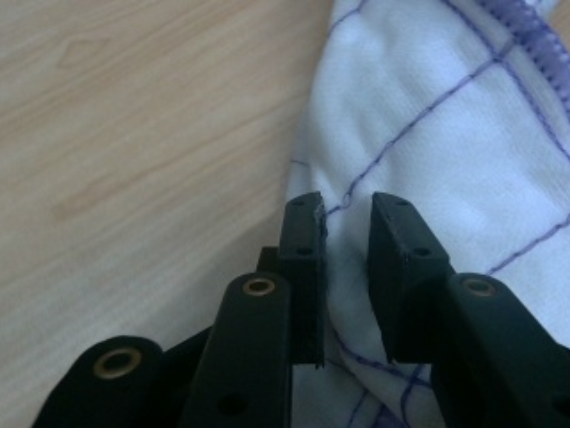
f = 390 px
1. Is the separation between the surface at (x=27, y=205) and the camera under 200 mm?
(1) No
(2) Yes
(2)
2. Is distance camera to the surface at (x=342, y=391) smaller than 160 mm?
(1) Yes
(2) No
(1)
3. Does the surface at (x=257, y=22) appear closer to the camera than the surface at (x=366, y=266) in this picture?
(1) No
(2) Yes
(1)
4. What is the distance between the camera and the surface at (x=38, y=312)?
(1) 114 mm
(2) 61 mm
(1)
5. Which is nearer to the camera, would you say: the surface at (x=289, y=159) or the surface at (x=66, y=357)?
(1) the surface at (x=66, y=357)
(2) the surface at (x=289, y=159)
(1)
